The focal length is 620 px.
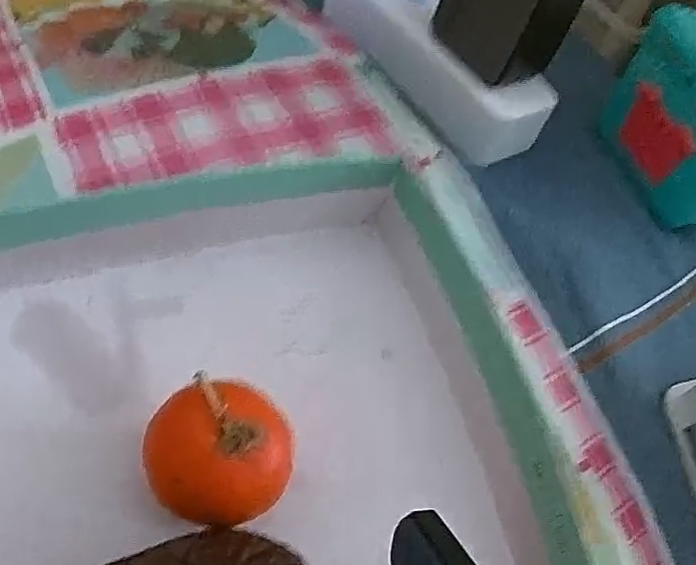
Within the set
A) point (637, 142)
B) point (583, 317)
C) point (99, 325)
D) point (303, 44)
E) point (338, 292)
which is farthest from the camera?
point (637, 142)

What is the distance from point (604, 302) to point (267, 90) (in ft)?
0.501

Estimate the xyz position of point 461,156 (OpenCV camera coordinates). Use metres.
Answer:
(0.049, -0.052, 0.252)

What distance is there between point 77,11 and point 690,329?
0.307 meters

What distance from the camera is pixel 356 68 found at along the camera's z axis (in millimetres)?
250

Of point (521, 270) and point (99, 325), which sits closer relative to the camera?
point (99, 325)

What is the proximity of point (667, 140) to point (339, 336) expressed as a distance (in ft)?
0.631

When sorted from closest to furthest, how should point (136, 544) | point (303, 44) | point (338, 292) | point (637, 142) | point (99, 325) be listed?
point (136, 544), point (99, 325), point (338, 292), point (303, 44), point (637, 142)

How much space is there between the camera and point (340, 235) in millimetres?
205

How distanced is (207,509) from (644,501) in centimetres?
15.4

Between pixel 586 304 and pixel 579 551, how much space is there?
0.345ft

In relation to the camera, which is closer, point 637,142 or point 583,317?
point 583,317

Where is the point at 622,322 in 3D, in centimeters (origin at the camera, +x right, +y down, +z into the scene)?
(11.0, 1.2, 22.7)

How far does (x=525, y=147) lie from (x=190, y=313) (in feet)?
0.561

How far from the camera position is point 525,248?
0.232 metres

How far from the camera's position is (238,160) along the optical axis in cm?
20.7

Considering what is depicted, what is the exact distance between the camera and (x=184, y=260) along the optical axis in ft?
0.602

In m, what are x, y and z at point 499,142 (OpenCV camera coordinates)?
(0.065, -0.058, 0.247)

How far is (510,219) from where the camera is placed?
238mm

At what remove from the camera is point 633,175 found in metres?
0.283

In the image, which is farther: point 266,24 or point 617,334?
point 266,24

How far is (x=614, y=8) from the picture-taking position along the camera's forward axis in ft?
1.277

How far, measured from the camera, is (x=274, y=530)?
14.8 centimetres
